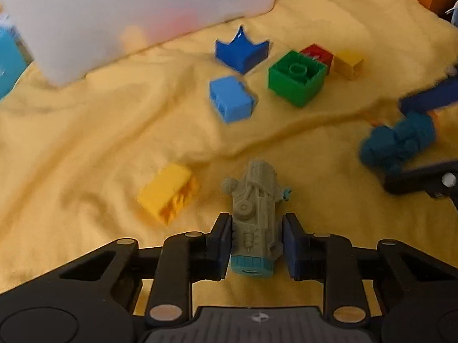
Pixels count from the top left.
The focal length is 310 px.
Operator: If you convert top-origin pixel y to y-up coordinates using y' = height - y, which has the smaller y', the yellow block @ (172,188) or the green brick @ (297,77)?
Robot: the yellow block
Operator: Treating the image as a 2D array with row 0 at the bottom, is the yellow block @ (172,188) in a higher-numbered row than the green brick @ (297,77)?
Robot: no
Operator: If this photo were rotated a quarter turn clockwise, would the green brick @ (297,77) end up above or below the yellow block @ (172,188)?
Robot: below
